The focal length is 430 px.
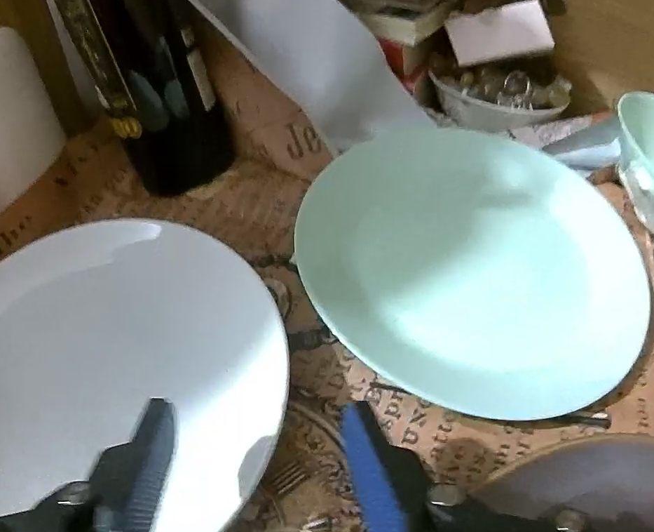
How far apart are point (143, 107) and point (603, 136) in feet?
0.992

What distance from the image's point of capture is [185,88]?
0.240 meters

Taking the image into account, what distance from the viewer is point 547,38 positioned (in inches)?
9.07

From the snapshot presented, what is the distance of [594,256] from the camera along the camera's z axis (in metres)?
0.204

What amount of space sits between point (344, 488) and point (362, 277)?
0.319 feet

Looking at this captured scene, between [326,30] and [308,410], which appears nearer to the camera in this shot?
[308,410]

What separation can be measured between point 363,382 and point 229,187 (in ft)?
0.492

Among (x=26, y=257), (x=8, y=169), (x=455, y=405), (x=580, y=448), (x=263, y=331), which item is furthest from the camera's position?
(x=8, y=169)

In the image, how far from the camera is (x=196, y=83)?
24.4 centimetres

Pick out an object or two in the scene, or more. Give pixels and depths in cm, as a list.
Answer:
- mint green plate (472,277): 20.3 cm
- white plate (87,361): 17.3 cm
- dark wine bottle (136,38): 20.4 cm

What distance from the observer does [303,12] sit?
0.233 metres

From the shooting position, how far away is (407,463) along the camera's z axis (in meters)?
0.087

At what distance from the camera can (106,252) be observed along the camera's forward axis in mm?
212

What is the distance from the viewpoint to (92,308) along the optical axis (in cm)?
19.5

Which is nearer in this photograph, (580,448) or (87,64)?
(580,448)

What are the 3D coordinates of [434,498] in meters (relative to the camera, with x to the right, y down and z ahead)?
(0.023, 0.044, 0.074)

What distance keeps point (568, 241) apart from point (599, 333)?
0.065 m

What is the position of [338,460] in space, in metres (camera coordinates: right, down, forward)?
(0.006, 0.069, 0.145)
